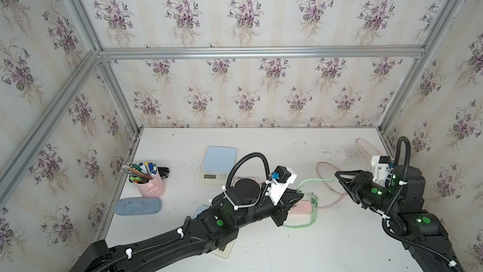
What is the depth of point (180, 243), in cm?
49.6
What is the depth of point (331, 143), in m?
1.18
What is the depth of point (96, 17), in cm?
86.9
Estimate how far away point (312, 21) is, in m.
0.91
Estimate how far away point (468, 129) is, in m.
0.82
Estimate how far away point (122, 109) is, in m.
1.12
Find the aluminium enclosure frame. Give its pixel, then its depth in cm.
(421, 53), 96.0 cm
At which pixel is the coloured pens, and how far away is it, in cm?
(141, 172), 94.0 cm
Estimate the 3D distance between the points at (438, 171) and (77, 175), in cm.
125.1
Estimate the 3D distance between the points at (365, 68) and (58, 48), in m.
1.06
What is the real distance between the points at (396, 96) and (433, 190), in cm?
41.6
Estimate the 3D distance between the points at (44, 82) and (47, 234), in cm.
42.3
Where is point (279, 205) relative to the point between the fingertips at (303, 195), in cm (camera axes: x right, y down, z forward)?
-7.1, 1.1, -8.1
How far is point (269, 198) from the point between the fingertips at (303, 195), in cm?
11.2
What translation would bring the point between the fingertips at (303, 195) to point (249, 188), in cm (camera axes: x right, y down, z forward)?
-14.1, -3.6, -13.7
